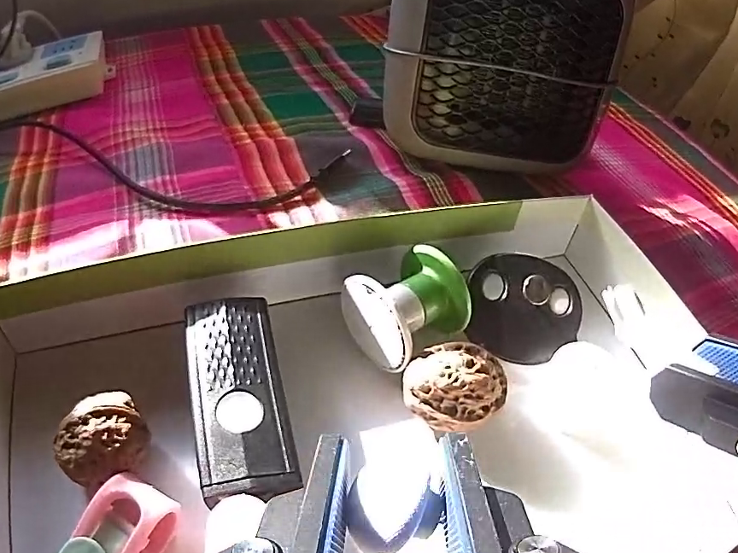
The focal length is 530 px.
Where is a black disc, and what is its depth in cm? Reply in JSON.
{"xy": [527, 309], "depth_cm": 18.3}
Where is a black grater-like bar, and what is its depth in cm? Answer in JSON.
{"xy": [238, 392], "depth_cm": 14.0}
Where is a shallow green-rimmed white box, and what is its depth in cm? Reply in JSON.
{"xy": [238, 255], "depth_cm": 16.7}
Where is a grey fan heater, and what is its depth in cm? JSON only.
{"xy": [501, 33], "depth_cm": 20.8}
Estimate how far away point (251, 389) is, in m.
0.141
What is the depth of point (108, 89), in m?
0.296
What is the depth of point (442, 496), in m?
0.105
